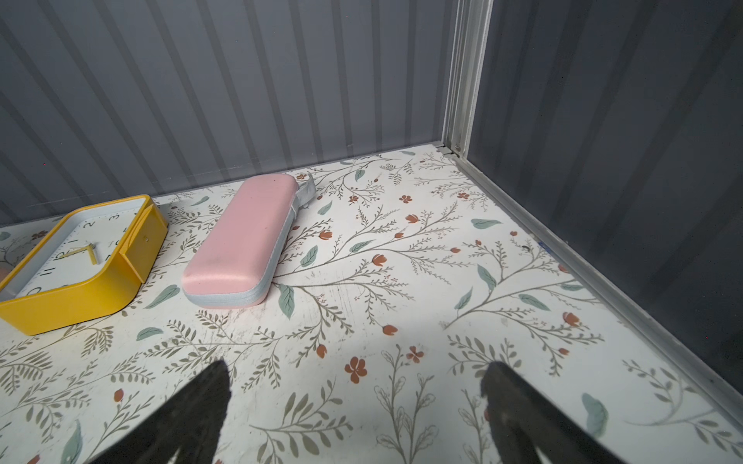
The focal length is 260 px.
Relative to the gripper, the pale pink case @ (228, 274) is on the left.
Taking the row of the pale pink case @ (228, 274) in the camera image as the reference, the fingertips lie below it.
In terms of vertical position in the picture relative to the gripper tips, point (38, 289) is further up.
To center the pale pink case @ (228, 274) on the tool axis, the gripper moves 11 cm to the left and 5 cm down.
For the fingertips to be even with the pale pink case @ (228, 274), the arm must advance 12 cm.
